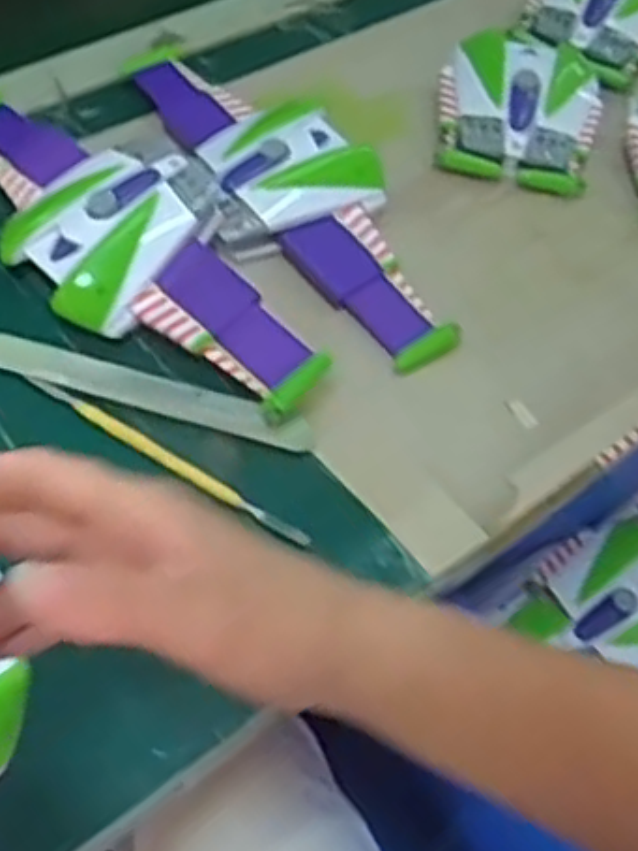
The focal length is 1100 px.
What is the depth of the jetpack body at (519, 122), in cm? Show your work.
Edge pixels: (437, 112), (602, 112)
Real size across the line of sight ~ 10.8 cm
Apparent size = 602 - 437 = 165 px
Depth = focal length * real size / apparent size = 1100 * 10.8 / 165 = 72.0 cm
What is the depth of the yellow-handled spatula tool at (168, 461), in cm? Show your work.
Edge pixels: (32, 378), (310, 545)
Real size across the line of sight ~ 15.8 cm
Apparent size = sqrt((310 - 32)**2 + (545 - 378)**2) = 324 px
Depth = focal length * real size / apparent size = 1100 * 15.8 / 324 = 53.6 cm
